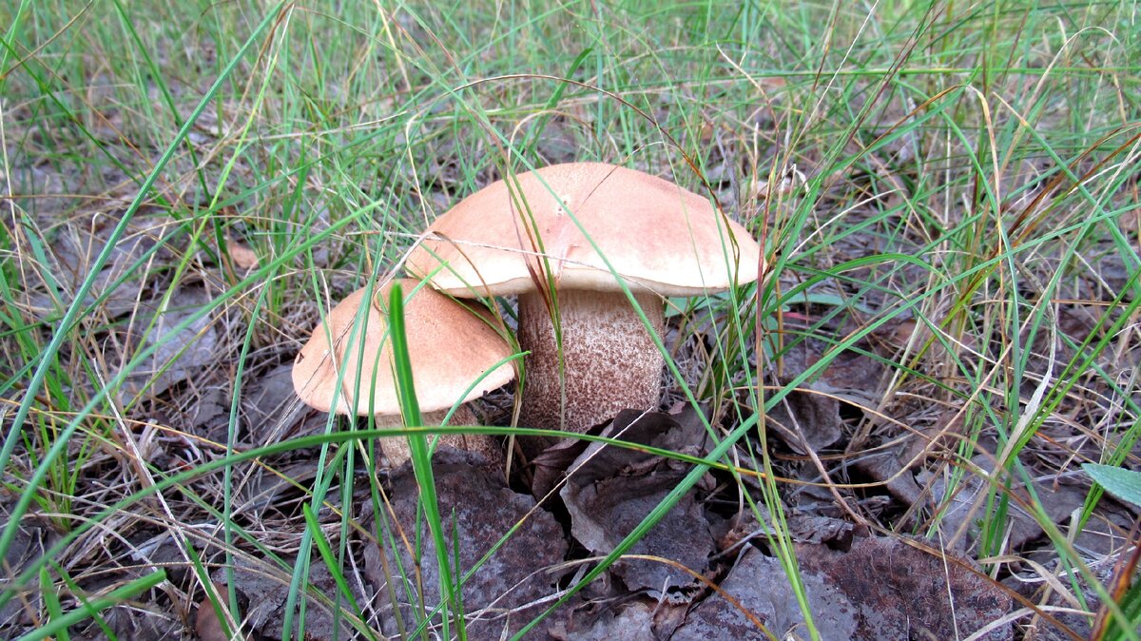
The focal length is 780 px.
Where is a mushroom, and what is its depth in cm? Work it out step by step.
Pixel: (582, 276)
Edges: (407, 266), (753, 280)
Size in pixels = √((753 - 407)² + (280 - 266)²) = 346 px
Real size ≈ 10.9 cm
Distance = focal length × real size / size in pixels = 780 × 10.9 / 346 = 24.6 cm
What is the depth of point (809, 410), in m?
0.299
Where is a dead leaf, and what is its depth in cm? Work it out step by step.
Pixel: (473, 539)
Edges: (394, 485), (544, 604)
Size in pixels = √((544 - 394)² + (604 - 485)²) = 191 px
Real size ≈ 5.9 cm
Distance = focal length × real size / size in pixels = 780 × 5.9 / 191 = 24.1 cm
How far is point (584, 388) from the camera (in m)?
0.278
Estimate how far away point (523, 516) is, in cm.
24.6
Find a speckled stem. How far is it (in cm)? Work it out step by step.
Pixel: (589, 359)
Edges: (519, 418), (661, 309)
Size in pixels = √((661 - 519)² + (418 - 309)²) = 179 px
Real size ≈ 6.3 cm
Distance = focal length × real size / size in pixels = 780 × 6.3 / 179 = 27.5 cm
